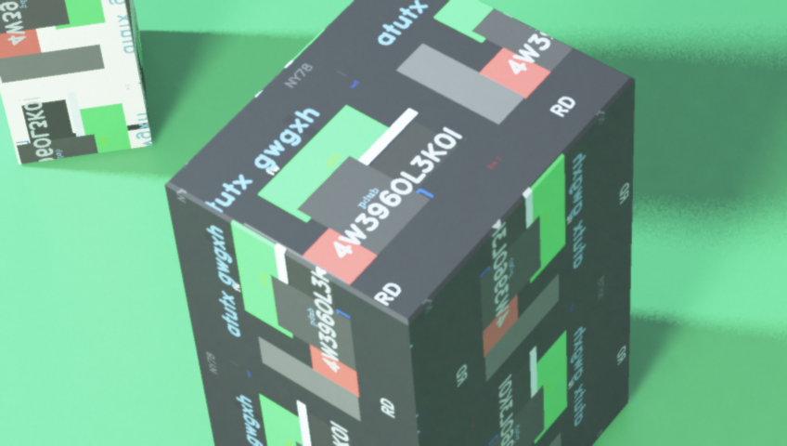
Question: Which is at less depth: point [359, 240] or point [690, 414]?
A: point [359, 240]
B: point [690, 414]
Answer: A

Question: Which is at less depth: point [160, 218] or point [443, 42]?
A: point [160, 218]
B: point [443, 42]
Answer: B

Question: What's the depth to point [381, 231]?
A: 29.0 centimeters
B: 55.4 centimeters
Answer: B

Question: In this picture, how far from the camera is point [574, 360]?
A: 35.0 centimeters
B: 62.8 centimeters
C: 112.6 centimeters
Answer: B

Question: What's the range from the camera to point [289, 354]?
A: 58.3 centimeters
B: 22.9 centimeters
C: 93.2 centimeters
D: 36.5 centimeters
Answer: A

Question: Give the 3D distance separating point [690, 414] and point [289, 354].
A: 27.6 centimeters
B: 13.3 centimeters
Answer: B

